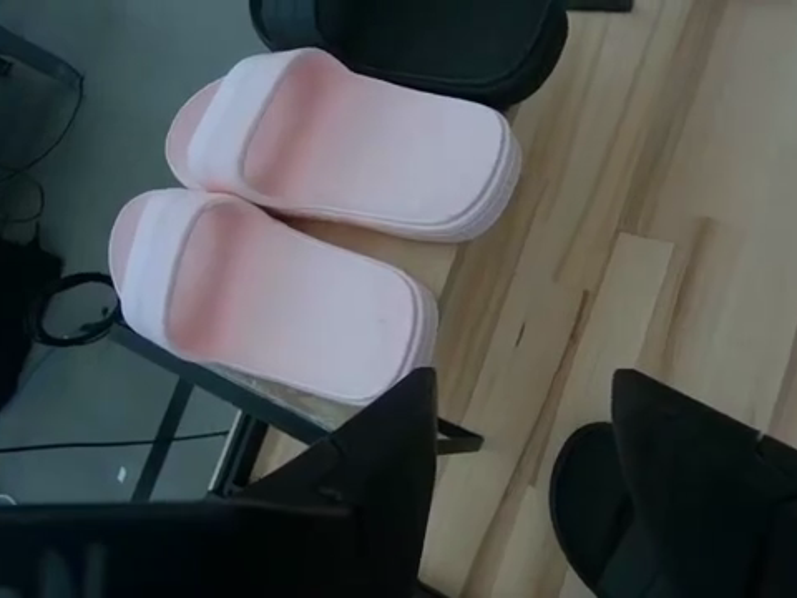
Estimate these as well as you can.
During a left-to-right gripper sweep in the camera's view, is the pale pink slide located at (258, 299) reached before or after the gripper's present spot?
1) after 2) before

2

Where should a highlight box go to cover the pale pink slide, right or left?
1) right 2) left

2

